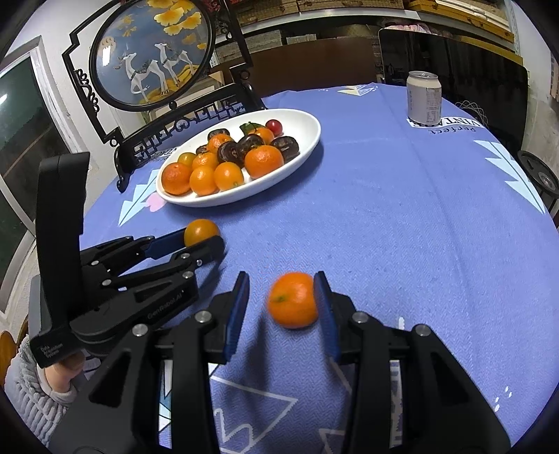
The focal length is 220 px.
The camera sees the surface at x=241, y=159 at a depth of 10.5 inches.
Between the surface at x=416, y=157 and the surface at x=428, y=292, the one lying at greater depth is the surface at x=416, y=157.
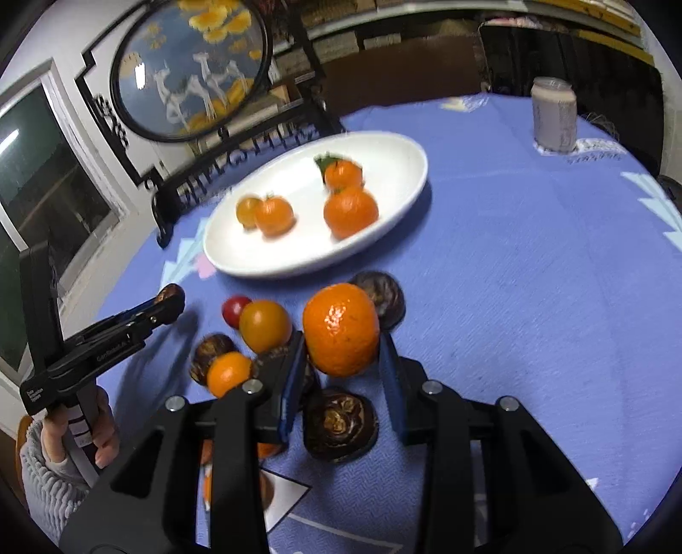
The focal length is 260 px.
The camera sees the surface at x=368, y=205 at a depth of 7.8 inches.
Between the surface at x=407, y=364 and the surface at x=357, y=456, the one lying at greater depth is the surface at x=357, y=456.
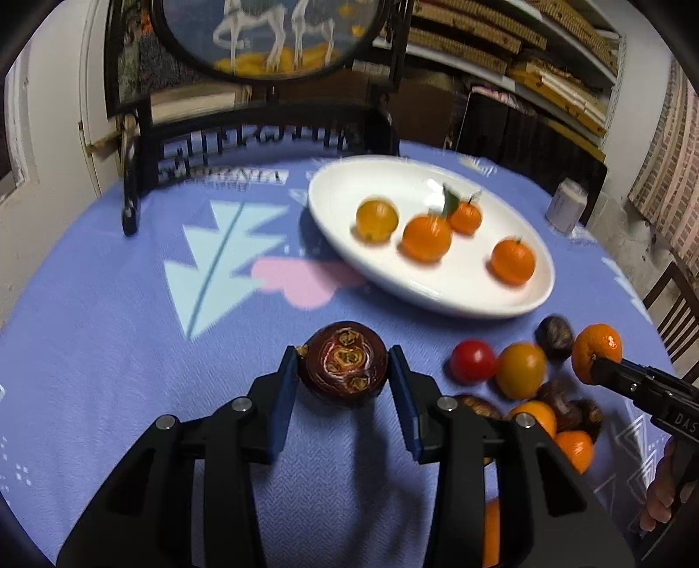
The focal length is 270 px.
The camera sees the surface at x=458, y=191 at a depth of 12.5 inches.
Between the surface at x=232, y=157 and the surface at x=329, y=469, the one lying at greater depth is the surface at x=232, y=157.
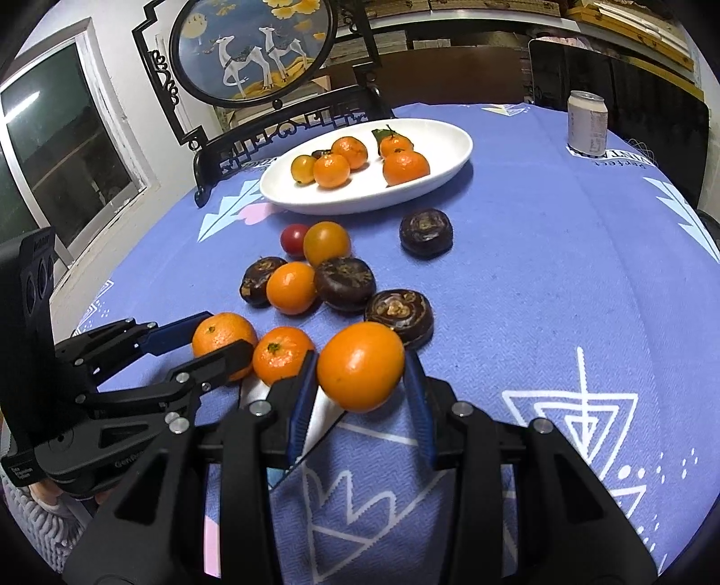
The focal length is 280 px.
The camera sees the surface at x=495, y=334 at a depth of 5.7 inches.
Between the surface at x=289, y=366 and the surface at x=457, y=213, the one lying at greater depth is the surface at x=457, y=213.
